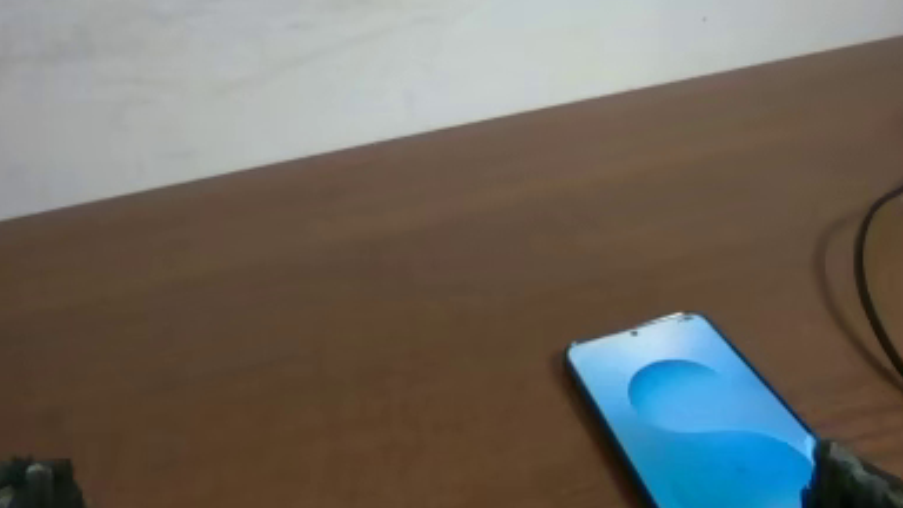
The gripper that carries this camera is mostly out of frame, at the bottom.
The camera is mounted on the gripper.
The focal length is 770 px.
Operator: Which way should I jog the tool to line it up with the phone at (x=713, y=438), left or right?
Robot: right
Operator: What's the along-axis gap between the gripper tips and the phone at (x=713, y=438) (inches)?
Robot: 6.8
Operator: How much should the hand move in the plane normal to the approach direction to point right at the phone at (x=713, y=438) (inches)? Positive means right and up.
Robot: 4.3, -5.7
